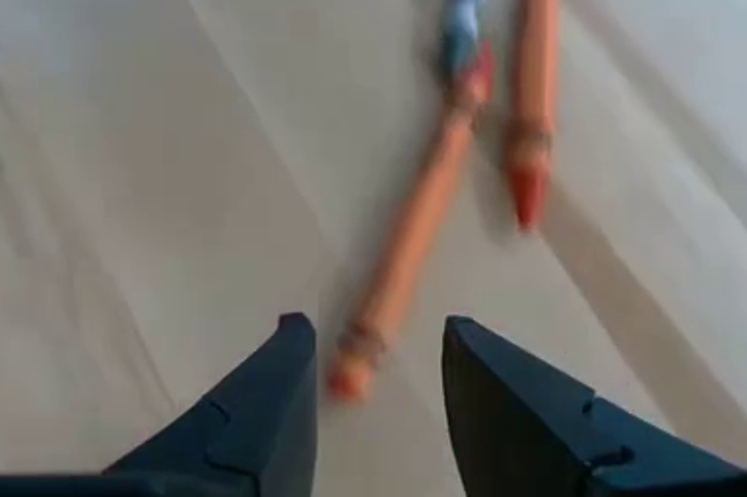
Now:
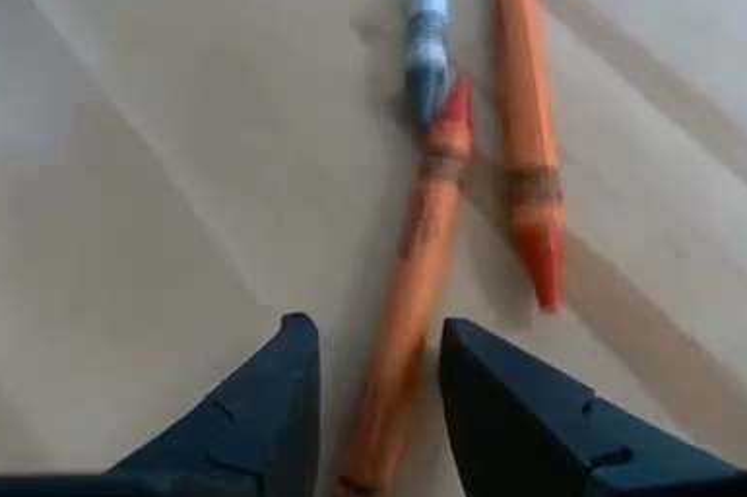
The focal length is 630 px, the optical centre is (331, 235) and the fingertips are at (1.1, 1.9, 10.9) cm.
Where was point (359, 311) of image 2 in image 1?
[379, 215]
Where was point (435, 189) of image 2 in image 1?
[452, 129]
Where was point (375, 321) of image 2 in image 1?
[389, 222]
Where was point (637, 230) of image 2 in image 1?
[605, 184]
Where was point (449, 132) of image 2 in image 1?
[471, 85]
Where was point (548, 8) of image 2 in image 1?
[565, 1]
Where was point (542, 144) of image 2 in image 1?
[542, 101]
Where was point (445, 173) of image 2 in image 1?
[462, 117]
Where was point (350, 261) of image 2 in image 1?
[377, 175]
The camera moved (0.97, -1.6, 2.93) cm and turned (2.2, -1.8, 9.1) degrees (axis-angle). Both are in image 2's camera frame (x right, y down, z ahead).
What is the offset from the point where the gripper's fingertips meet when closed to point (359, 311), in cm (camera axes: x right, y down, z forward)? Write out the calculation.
Same point in image 1: (379, 215)
Lens distortion: small
Without the rotation = (379, 215) rotated by (-2.2, 1.8, -9.1) degrees = (397, 230)
Disparity in y = 230 - 311 = -81 px
Pixels from centre = 230 - 235 = -5 px
Depth = (focal length * move down - pixels from centre * move ahead) / disparity = (630 * (-1.6) - (-5) * 2.93) / (-81) = (-1008 - (-14.65)) / (-81) = -993.35 / (-81) = 12.3 cm
Right of the camera = (x - centre x) * depth / focal length = (359 - 331) * 12.3 / 630 = 0.5 cm
Down from the camera = (y - centre y) * depth / focal length = (311 - 235) * 12.3 / 630 = 1.5 cm
Offset = (right, down, depth) - fingertips = (0.5, 1.5, 12.3) - (1.1, 1.9, 10.9) = (-0.6, -0.4, 1.4) cm
Would closing now pinch that exact spot? maybe
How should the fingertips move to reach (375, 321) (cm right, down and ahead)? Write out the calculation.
Same point in image 1: (389, 222)
Lens distortion: small
Without the rotation = (389, 222) rotated by (-2.2, 1.8, -9.1) degrees = (408, 235)
Disparity in y = 235 - 321 = -86 px
Pixels from centre = 235 - 235 = 0 px
Depth = (focal length * move down - pixels from centre * move ahead) / disparity = (630 * (-1.6) - 0 * 2.93) / (-86) = (-1008 - 0) / (-86) = -1008 / (-86) = 11.7 cm
Right of the camera = (x - centre x) * depth / focal length = (375 - 331) * 11.7 / 630 = 0.8 cm
Down from the camera = (y - centre y) * depth / focal length = (321 - 235) * 11.7 / 630 = 1.6 cm
Offset = (right, down, depth) - fingertips = (0.8, 1.6, 11.7) - (1.1, 1.9, 10.9) = (-0.3, -0.3, 0.8) cm
Would closing now pinch that exact spot? maybe
